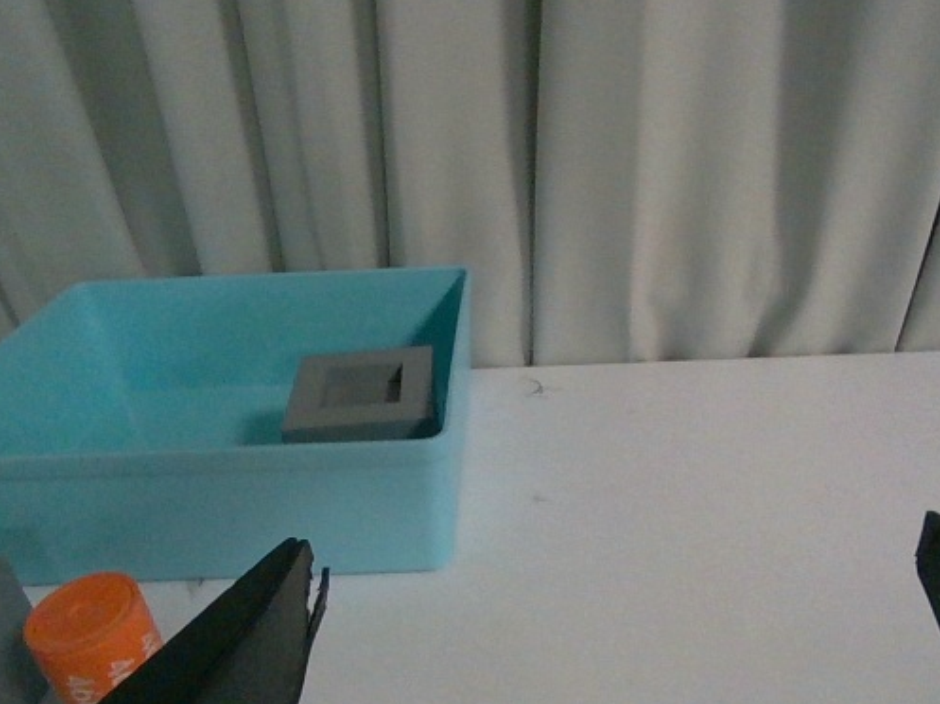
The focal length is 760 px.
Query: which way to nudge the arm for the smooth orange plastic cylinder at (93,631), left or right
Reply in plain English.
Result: For alignment with the smooth orange plastic cylinder at (93,631), the direction of travel is left.
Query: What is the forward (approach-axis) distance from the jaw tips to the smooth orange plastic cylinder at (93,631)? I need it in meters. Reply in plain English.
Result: Depth-wise, along the approach, the smooth orange plastic cylinder at (93,631) lies in front of the fingers by 0.145 m.
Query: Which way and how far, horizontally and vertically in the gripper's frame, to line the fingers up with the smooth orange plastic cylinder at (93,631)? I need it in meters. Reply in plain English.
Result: The alignment correction needed for the smooth orange plastic cylinder at (93,631) in the end effector's frame is 0.192 m to the left and 0.184 m down.
